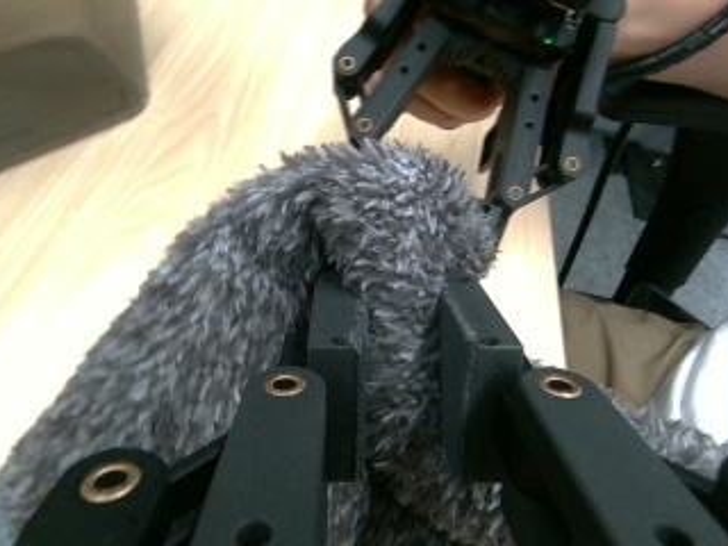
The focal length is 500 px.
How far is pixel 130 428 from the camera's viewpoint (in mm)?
85

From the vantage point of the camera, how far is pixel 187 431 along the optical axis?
8.9 cm

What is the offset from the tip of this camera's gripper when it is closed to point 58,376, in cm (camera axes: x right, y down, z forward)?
(-14.8, 4.0, 10.9)

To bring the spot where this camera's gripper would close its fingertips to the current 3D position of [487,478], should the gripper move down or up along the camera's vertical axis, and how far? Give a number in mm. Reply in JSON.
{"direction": "down", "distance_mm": 26}

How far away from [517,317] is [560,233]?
1.040 m

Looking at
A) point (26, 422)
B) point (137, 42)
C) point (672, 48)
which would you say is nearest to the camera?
point (26, 422)

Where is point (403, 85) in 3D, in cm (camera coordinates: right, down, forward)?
(1.3, -6.3, 16.6)

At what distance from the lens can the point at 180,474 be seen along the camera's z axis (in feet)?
0.208

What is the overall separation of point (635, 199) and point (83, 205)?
1384mm

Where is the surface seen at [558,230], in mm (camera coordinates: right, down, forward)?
(478, -104, 1230)

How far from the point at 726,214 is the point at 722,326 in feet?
0.463

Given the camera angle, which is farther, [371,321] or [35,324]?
[35,324]

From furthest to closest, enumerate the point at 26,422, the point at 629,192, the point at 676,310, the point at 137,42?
the point at 629,192 → the point at 676,310 → the point at 137,42 → the point at 26,422

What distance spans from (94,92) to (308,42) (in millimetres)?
184

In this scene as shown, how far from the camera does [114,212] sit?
0.281 m

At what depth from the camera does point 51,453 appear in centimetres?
8.0

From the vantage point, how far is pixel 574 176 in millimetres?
173

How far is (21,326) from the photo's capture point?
23.4 cm

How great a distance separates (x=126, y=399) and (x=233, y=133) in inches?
10.95

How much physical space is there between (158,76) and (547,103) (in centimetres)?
29.1

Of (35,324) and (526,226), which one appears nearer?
(35,324)

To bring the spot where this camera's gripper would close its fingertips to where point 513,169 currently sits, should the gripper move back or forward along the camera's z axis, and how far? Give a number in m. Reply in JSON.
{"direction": "forward", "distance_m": 0.053}

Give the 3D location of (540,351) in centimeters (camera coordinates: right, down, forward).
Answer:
(9.3, 4.2, 26.4)

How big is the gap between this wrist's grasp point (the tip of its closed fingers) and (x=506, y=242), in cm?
21.1

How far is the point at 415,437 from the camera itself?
8.8 cm

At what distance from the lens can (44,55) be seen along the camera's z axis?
0.842 feet

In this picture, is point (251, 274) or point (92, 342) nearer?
point (251, 274)
